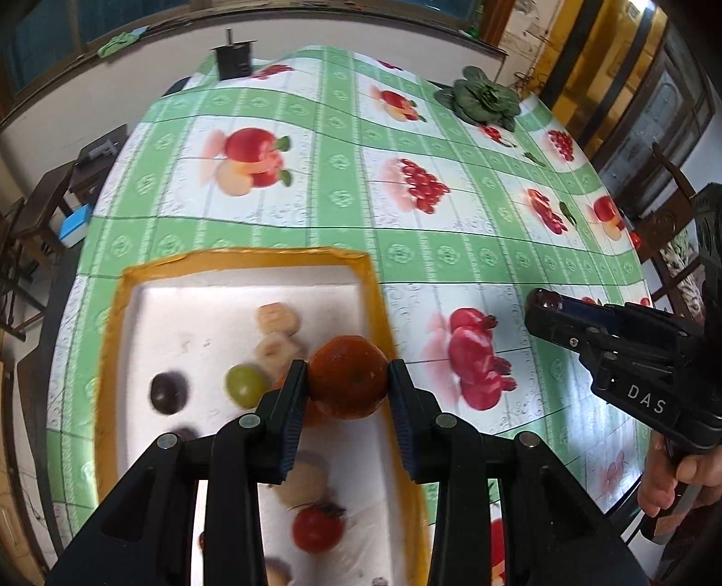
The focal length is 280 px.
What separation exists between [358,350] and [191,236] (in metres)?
0.18

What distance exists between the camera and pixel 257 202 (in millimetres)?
237

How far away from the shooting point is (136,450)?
126 millimetres

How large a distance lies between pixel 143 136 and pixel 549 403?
50.1 cm

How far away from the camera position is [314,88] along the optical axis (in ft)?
1.00

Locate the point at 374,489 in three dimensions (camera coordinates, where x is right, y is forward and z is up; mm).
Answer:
(10, 155, -130)

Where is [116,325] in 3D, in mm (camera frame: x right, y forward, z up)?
(-169, 141, -23)

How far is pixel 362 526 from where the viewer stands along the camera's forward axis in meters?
0.14

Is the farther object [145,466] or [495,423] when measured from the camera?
[495,423]

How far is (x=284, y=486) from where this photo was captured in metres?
0.13

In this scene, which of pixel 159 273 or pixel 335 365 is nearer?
pixel 335 365

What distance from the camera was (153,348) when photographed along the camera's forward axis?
163 mm

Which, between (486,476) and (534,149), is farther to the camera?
(534,149)

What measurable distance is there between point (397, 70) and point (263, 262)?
51.4 cm

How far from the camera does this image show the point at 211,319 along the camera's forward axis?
0.606 feet

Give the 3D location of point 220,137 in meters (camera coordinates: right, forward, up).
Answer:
(-0.144, 0.235, 0.162)

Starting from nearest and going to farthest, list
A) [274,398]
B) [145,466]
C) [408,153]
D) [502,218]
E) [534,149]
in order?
[145,466] → [274,398] → [502,218] → [408,153] → [534,149]

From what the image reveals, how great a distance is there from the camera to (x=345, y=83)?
34.3 centimetres

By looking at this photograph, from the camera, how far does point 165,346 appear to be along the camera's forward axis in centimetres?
16.6

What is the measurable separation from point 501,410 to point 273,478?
0.650ft

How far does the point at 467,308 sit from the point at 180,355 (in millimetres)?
233

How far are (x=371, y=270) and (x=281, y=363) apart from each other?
0.272 feet

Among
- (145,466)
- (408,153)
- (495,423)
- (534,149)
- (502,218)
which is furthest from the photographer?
(534,149)
